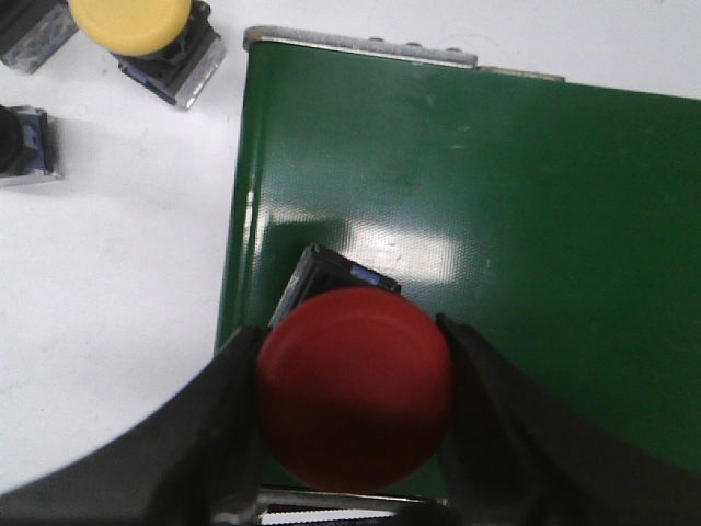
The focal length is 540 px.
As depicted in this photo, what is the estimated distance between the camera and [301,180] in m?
0.19

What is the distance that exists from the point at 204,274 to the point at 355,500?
121mm

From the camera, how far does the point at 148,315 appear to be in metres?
0.25

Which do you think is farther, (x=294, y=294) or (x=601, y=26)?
(x=601, y=26)

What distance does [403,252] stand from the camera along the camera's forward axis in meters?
0.19

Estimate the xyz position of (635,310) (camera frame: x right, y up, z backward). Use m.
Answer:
(0.103, -0.025, -0.197)

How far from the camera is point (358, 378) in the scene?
100 millimetres

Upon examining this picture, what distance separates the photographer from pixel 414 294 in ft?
0.63

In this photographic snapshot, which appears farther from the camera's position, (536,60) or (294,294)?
(536,60)

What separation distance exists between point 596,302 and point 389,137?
0.10 meters

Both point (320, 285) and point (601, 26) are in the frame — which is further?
point (601, 26)

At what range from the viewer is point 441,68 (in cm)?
19.2

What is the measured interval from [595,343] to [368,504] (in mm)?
99

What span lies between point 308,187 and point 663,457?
160 mm

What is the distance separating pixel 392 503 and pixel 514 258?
0.10m

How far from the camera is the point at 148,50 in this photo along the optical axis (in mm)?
186

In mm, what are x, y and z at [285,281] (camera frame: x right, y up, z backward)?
(-23, -14, -187)

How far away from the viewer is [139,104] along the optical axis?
0.25 metres

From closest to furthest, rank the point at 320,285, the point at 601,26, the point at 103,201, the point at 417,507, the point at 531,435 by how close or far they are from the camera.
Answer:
the point at 531,435
the point at 320,285
the point at 417,507
the point at 103,201
the point at 601,26

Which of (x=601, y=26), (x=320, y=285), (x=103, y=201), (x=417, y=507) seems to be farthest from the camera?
(x=601, y=26)

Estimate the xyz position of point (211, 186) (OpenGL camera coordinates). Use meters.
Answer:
(-0.066, 0.025, -0.254)

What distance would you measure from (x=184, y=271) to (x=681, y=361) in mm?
207

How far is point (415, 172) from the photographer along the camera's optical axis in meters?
0.19
